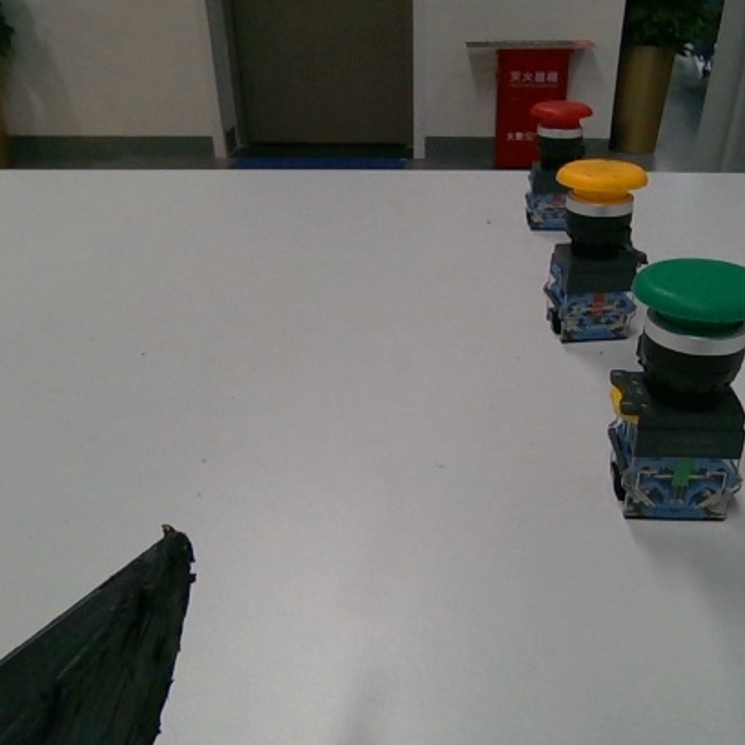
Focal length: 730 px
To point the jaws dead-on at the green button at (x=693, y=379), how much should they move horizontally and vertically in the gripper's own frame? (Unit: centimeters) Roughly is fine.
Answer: Aligning the claw with the green button at (x=693, y=379) in gripper coordinates takes 7 cm to the right and 3 cm down.
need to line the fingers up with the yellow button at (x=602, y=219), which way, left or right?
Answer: To center on the yellow button at (x=602, y=219), the arm must translate right.
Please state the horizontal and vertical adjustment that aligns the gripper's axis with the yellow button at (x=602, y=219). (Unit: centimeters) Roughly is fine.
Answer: The in-plane displacement from the gripper axis to the yellow button at (x=602, y=219) amounts to 7 cm to the right and 2 cm down.
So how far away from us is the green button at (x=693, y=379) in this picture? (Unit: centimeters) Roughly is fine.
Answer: Relative to the camera, the green button at (x=693, y=379) sits at a depth of 21 cm.
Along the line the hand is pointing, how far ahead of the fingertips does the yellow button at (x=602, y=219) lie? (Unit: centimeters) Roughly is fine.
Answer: The fingertips would draw even with the yellow button at (x=602, y=219) after a forward move of 23 cm.
